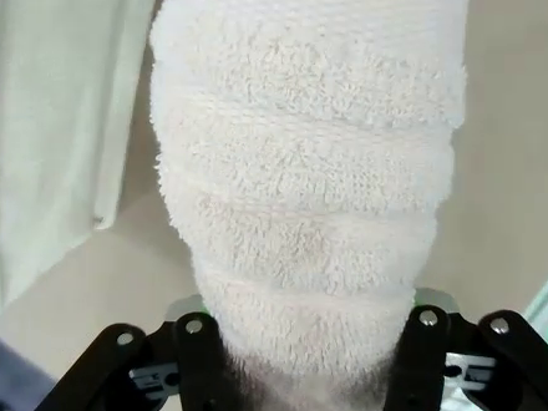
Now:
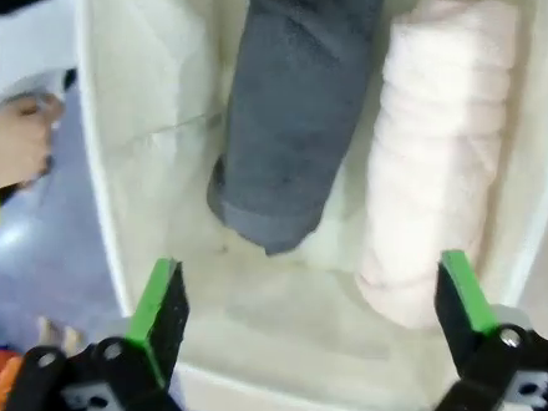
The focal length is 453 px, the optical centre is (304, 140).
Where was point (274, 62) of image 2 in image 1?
out of view
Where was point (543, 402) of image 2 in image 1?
on the gripper
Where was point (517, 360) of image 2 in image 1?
on the gripper
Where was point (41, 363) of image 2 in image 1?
on the gripper
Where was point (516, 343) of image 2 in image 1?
on the gripper
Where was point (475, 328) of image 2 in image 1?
on the gripper
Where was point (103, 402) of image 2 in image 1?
on the gripper
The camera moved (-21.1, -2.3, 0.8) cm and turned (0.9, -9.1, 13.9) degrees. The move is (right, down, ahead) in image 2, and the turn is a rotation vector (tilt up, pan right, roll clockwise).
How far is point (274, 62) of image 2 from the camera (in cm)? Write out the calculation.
Same point in image 1: out of view, so can't triangulate
Estimated depth ≈ 23.9 cm
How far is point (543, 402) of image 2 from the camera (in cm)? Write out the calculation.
Same point in image 1: it moves with the camera, so can't triangulate
Estimated depth ≈ 9.0 cm
